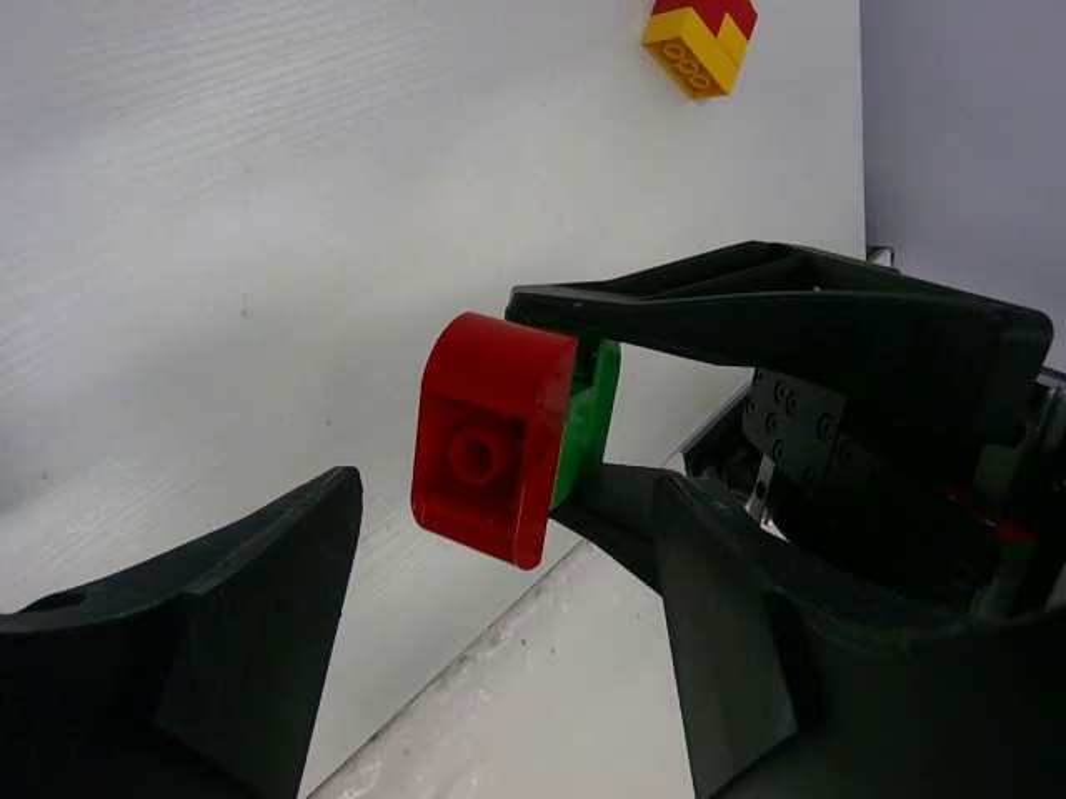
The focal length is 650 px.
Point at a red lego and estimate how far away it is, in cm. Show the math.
Location: (497, 375)
Edges: (470, 546), (506, 322)
Apparent size = sqrt((506 - 470)^2 + (546 - 322)^2) = 227 px
True size ≈ 5.6 cm
Distance = focal length * true size / apparent size = 650 * 5.6 / 227 = 16.0 cm
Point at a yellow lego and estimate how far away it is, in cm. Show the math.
Location: (678, 40)
Edges: (669, 72), (712, 35)
Apparent size = sqrt((712 - 669)^2 + (72 - 35)^2) = 57 px
True size ≈ 3.4 cm
Distance = focal length * true size / apparent size = 650 * 3.4 / 57 = 38.8 cm
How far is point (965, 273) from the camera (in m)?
0.677
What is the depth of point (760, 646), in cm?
8.0
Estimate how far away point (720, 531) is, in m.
0.103
